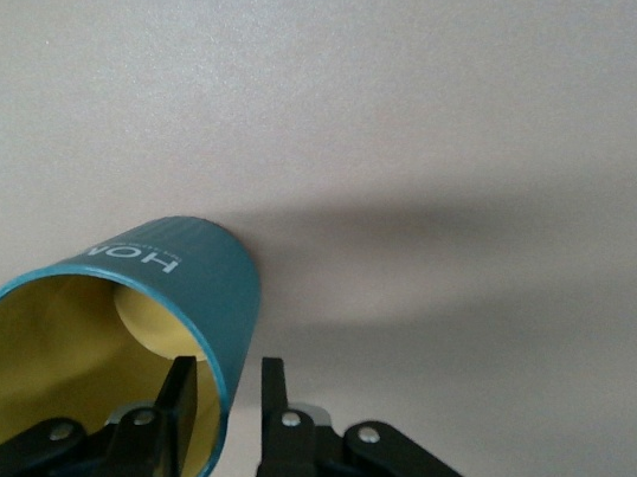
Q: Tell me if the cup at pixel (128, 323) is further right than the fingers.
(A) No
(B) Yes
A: A
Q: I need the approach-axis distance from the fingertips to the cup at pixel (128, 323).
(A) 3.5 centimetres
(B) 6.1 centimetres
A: B
